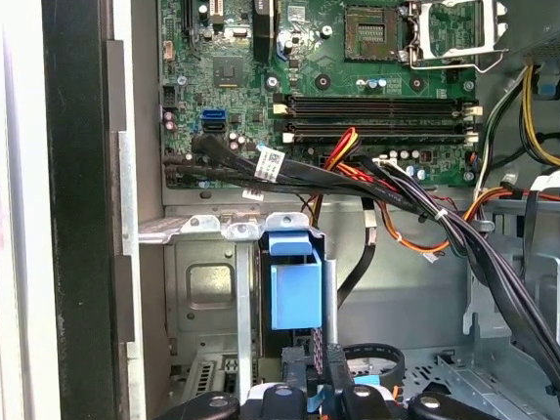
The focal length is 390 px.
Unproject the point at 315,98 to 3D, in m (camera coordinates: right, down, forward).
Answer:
(0.026, -0.083, 0.286)

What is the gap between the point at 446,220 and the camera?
0.775 feet

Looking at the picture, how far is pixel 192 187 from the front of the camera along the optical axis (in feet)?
0.96

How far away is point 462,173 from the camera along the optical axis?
1.007ft

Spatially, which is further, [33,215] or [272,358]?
[33,215]

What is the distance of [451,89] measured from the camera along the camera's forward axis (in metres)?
0.30

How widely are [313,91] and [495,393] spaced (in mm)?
258

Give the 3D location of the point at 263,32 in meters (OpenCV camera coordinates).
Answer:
(-0.010, -0.103, 0.225)

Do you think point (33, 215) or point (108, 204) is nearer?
point (108, 204)

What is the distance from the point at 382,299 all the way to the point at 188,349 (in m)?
0.16

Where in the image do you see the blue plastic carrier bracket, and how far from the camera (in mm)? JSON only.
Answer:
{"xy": [294, 286], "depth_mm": 156}

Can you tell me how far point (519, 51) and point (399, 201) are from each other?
143 millimetres

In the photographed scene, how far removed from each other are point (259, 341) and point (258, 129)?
173mm

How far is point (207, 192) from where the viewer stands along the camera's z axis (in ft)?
0.98

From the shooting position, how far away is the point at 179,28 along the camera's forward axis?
0.926ft

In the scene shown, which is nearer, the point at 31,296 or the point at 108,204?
the point at 108,204

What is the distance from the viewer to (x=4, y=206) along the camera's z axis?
29.5cm

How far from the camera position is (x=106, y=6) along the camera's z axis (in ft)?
0.44
